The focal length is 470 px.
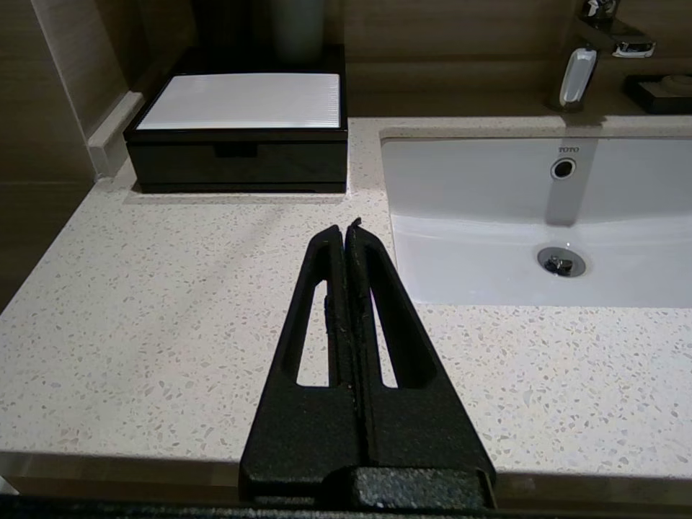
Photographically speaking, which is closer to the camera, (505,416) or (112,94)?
(505,416)

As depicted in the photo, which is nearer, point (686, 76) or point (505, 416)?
point (505, 416)

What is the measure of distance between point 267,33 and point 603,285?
51.5 centimetres

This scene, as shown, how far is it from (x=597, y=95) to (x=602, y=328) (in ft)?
1.419

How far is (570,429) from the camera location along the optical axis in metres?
0.291

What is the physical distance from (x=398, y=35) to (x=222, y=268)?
0.419 metres

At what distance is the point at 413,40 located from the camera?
2.067ft

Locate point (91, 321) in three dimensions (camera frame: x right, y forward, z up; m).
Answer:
(-0.196, 0.344, -0.047)

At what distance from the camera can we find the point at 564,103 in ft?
2.029

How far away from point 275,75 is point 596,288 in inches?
18.09

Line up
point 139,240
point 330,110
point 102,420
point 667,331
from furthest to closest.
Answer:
point 330,110 → point 139,240 → point 667,331 → point 102,420

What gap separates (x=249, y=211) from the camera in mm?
452

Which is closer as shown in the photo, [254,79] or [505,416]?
[505,416]

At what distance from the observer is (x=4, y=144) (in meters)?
0.463

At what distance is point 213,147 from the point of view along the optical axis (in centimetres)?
43.8

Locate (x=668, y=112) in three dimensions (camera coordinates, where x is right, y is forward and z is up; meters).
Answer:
(0.402, 0.623, 0.184)

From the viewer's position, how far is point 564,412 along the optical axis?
29.9cm

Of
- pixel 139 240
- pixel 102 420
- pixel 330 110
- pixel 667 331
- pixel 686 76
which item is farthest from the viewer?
pixel 686 76

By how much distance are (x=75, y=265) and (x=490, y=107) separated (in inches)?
20.82

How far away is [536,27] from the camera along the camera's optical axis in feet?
2.034

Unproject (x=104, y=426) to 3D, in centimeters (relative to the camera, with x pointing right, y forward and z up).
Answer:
(-15.3, 28.2, -10.6)

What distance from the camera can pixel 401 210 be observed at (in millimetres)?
655

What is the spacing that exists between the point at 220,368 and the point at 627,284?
50.9cm
